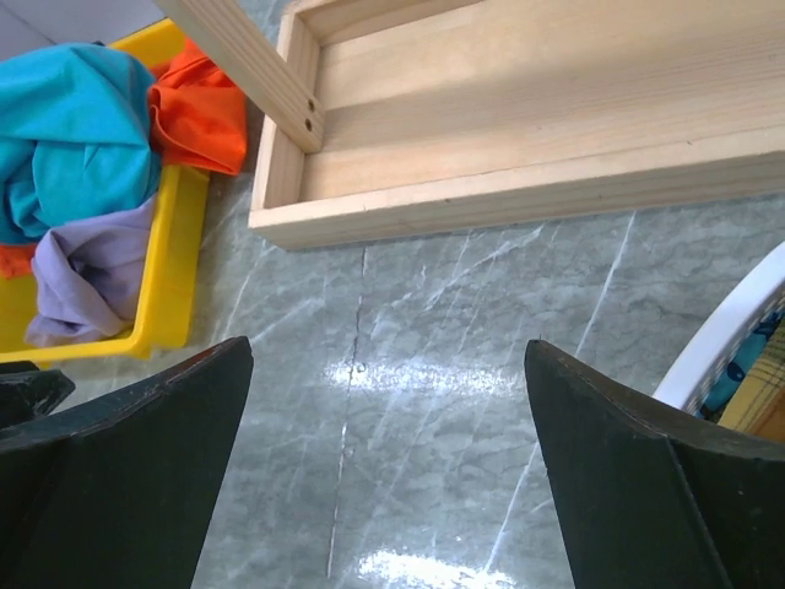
Looking down from my wrist, is the cloth at pixel (198, 104) off to my left?
A: No
B: Yes
B
Distance from the end of the fingers to the white basket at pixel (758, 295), please.
A: 17.4 cm
B: 26.6 cm
A
How far ahead of the fingertips, in the direction they point, is the cloth at pixel (198, 104)?
A: 61.5 cm
B: 33.8 cm
B
